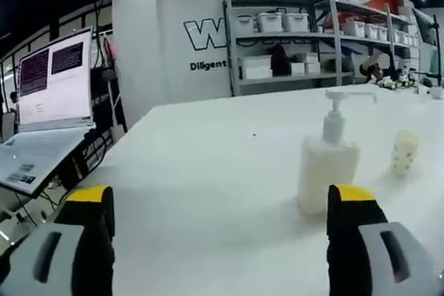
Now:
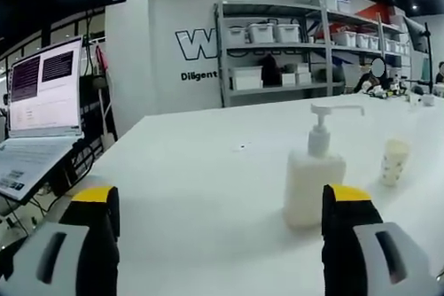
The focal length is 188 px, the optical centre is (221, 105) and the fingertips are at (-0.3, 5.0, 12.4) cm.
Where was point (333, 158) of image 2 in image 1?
[347, 145]
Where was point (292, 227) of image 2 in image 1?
[305, 215]
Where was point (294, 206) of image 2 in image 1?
[308, 194]
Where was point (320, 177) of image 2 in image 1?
[334, 164]
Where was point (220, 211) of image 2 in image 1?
[229, 201]
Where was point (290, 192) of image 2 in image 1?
[304, 180]
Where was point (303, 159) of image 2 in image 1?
[317, 145]
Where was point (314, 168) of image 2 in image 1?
[328, 155]
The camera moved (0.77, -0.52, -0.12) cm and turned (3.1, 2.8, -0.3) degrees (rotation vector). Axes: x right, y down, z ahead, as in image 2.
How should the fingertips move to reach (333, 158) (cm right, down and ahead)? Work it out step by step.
Match in image 1: (347, 145)
Lens distortion: too large to triangulate
Depth by eye ≈ 21.2 cm
Right of the camera ≈ 15.0 cm
Down from the camera ≈ 7.1 cm
From the fingertips = (right, down, depth) − fingertips = (15.0, 7.1, 21.2) − (-0.3, 5.0, 12.4) = (15.3, 2.1, 8.8) cm
Would the fingertips close on that exact spot? no
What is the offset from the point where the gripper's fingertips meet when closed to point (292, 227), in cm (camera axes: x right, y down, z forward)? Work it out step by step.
Match in image 1: (305, 215)
Lens distortion: too large to triangulate
Depth by eye ≈ 23.3 cm
Right of the camera ≈ 11.2 cm
Down from the camera ≈ 19.1 cm
From the fingertips = (right, down, depth) − fingertips = (11.2, 19.1, 23.3) − (-0.3, 5.0, 12.4) = (11.5, 14.1, 10.9) cm
Would the fingertips close on that exact spot? no
